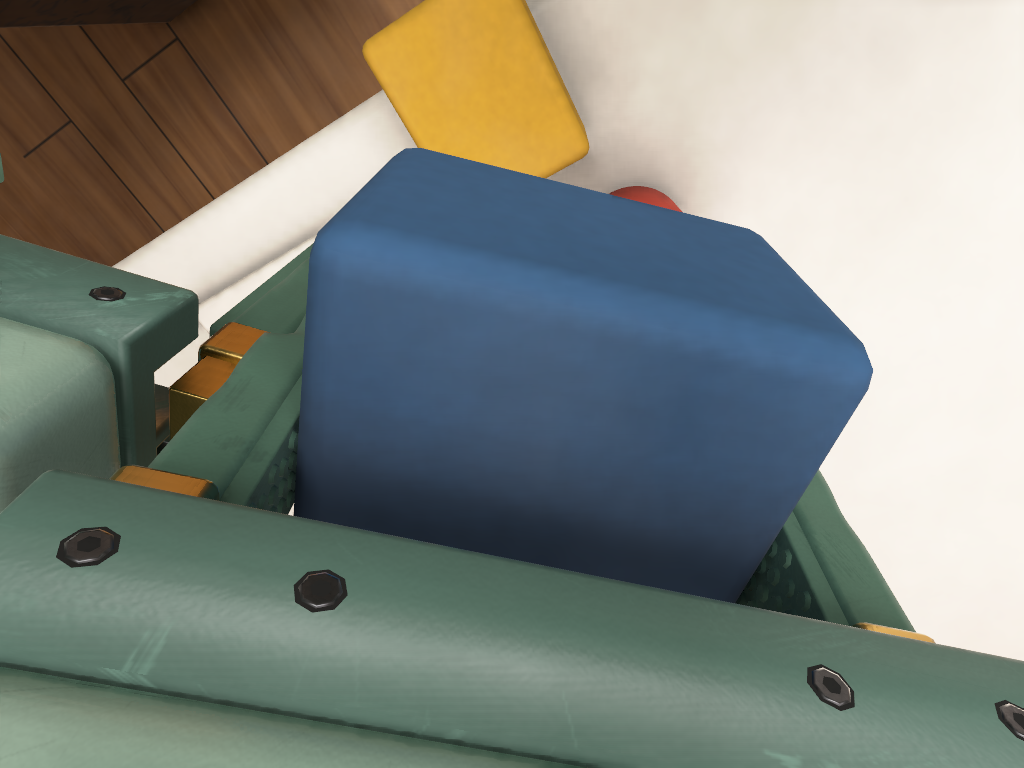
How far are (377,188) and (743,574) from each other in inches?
3.37

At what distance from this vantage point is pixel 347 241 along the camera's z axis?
0.260ft

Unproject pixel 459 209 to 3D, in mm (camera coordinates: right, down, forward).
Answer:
(-8, -26, 95)

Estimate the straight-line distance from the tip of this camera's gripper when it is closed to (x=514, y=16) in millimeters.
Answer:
218

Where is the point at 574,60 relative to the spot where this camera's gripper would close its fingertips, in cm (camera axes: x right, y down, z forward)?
(3.0, -17.8, 20.1)

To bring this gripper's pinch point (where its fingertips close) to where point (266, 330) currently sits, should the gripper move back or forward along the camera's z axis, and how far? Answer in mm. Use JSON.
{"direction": "back", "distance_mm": 30}

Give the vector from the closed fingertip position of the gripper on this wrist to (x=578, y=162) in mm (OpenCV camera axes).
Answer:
(35, -130, 229)

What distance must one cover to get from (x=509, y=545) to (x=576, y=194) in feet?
0.216

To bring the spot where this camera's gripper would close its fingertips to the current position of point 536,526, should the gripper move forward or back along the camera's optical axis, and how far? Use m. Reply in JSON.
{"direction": "back", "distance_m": 0.053}

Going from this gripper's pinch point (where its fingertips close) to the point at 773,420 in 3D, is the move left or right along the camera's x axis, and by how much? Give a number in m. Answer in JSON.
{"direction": "right", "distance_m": 0.031}

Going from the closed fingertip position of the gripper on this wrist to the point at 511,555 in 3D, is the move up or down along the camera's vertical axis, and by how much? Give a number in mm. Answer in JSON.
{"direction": "down", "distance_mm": 33}

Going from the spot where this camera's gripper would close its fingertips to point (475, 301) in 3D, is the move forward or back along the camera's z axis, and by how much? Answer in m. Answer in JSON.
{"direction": "back", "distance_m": 0.072}

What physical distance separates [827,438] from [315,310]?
7.4 cm

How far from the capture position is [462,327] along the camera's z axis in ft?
0.270

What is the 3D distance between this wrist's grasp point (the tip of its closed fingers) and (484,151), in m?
0.208

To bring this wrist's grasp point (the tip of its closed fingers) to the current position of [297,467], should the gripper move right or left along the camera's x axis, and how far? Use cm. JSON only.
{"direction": "left", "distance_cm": 4.0}

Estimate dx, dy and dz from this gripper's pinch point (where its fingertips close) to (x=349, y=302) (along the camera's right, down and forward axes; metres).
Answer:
(-0.027, -0.006, -0.071)

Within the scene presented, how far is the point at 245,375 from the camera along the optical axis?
10.4 centimetres

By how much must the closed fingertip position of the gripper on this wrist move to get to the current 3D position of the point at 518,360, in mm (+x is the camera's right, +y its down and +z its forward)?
(-5, 2, -68)

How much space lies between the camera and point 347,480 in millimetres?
97
